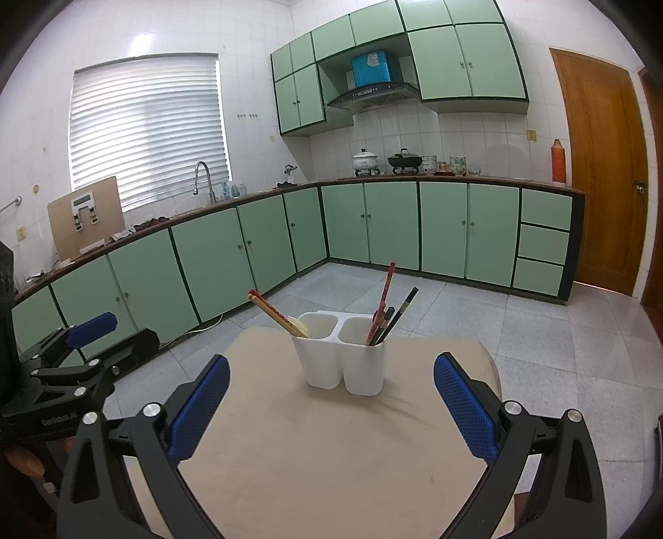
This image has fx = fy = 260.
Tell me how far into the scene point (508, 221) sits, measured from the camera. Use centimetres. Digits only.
132.4
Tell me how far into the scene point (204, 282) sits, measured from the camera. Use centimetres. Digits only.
154.8
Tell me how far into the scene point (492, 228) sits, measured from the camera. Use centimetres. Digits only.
142.3
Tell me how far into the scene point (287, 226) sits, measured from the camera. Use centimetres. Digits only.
203.6
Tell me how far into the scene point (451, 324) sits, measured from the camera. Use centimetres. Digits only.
134.9
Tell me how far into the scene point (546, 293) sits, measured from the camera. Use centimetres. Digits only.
129.0
